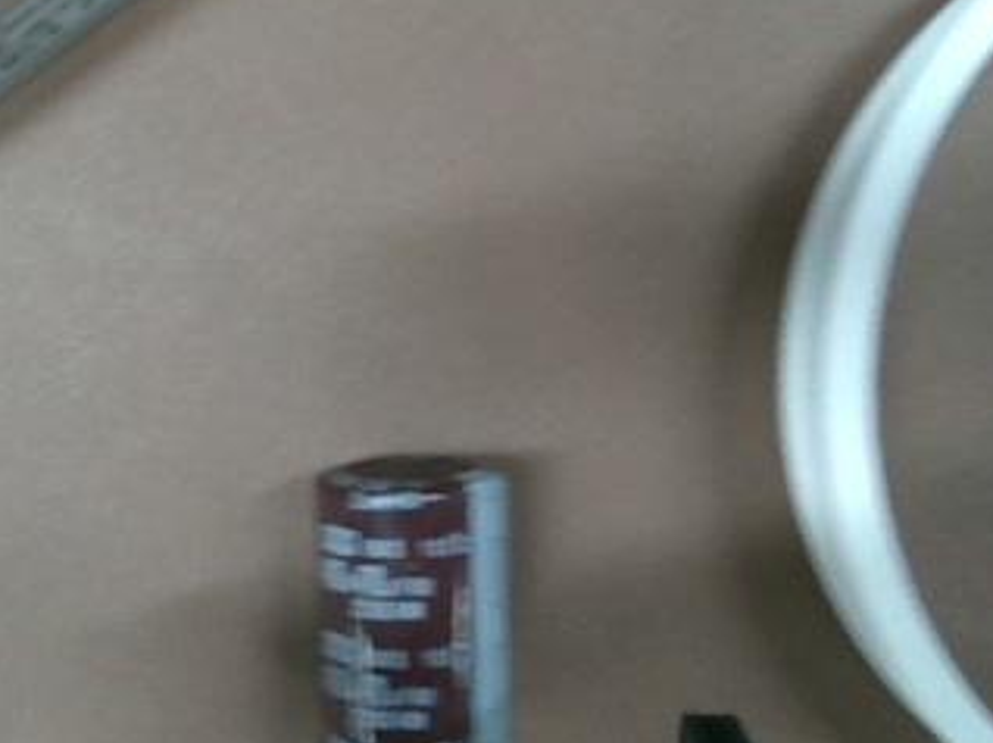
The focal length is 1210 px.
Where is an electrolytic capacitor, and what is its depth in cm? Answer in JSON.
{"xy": [410, 625], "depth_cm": 17.8}
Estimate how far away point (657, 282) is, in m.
0.200
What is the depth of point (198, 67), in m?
0.204
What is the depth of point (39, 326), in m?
0.208
